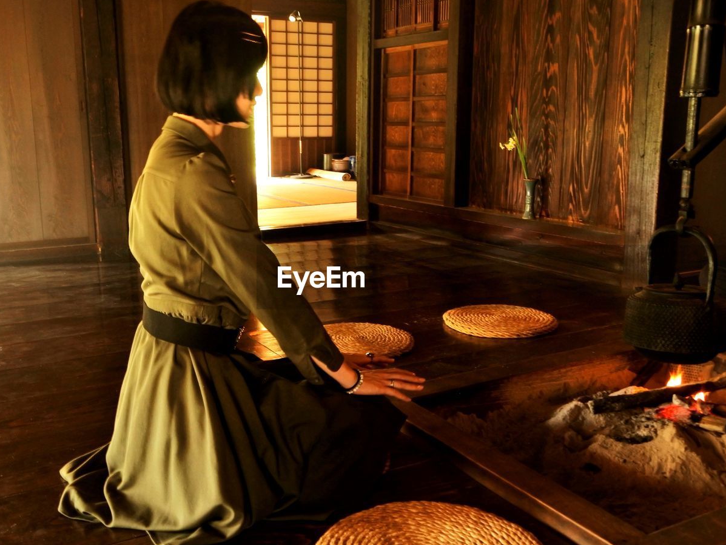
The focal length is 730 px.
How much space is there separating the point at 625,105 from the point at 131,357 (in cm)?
336

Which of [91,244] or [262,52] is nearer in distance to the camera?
[262,52]

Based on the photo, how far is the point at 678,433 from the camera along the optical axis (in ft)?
6.82

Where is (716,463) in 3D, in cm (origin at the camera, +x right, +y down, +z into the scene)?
(98, 53, 202)

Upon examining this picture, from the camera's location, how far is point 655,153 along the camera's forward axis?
12.4 ft

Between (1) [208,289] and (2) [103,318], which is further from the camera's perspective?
(2) [103,318]

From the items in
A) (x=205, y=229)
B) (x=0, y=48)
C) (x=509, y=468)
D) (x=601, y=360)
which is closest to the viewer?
(x=205, y=229)

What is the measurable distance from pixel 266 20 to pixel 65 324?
25.7ft

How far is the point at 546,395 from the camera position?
253cm

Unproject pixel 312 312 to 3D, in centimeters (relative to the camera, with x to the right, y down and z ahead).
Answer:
(-11, 9, 158)

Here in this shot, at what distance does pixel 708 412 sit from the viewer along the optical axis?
2.23 meters

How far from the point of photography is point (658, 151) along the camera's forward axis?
3.75 m

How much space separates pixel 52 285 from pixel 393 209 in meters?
2.91

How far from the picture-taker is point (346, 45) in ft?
35.7

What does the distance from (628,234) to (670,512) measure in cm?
242

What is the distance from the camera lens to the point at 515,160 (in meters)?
5.00

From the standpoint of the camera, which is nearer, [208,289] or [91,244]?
[208,289]

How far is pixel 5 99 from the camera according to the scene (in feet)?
15.3

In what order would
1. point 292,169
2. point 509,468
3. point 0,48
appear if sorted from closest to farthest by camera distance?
point 509,468 < point 0,48 < point 292,169

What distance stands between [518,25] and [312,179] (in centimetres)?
560

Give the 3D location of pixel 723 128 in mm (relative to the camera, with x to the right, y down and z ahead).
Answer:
(853, -340, 1730)

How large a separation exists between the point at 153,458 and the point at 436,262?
132 inches

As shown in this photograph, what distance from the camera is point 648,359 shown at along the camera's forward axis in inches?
110
